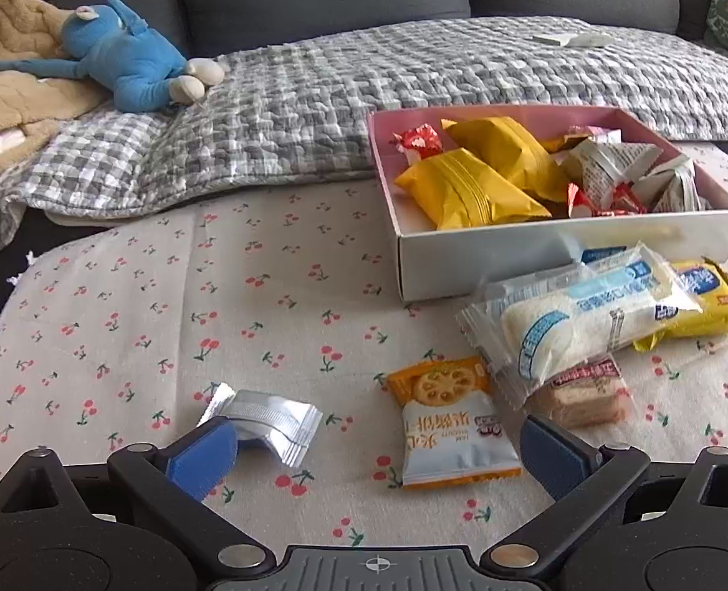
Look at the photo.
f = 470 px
Q1. Tell me the distance from the camera to the silver packet at pixel (267, 421).
A1. 0.203 m.

Q2. Which is the more distant of the spot at pixel (395, 382) and the orange-and-white biscuit packet at pixel (455, 426)?
A2. The spot at pixel (395, 382).

Q3. Work out how far the spot at pixel (628, 482) is from the camera's viewpoint.
A3. 0.074 m.

